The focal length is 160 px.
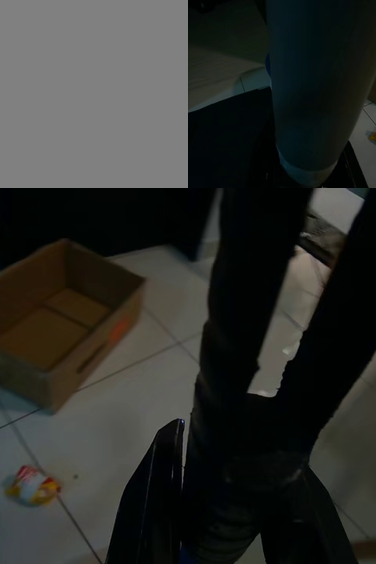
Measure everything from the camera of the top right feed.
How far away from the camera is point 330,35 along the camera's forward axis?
3.6 cm

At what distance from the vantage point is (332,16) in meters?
0.034

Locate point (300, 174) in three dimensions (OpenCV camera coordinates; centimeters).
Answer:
(0.8, 3.4, 6.6)

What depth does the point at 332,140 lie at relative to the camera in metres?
0.056

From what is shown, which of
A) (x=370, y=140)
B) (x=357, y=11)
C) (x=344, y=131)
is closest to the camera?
(x=357, y=11)

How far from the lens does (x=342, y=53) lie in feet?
0.125

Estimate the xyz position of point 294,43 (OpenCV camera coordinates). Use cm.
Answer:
(0.3, -1.3, 4.1)

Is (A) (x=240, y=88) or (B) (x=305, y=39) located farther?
(A) (x=240, y=88)

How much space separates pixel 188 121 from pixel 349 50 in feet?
3.368

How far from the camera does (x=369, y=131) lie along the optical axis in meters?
0.783

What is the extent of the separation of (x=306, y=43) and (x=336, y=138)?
36 millimetres

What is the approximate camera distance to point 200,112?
921mm

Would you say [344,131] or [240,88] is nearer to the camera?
[344,131]

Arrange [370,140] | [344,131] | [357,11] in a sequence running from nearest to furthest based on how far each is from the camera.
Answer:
1. [357,11]
2. [344,131]
3. [370,140]

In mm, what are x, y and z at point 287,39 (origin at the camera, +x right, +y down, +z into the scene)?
(1, -15, 44)

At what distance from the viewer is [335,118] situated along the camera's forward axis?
5.0 cm

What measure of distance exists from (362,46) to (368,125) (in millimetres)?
891

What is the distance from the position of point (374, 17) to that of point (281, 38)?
0.024 m

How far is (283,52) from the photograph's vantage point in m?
0.048

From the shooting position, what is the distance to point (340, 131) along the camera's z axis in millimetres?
54

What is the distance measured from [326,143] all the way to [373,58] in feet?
0.108
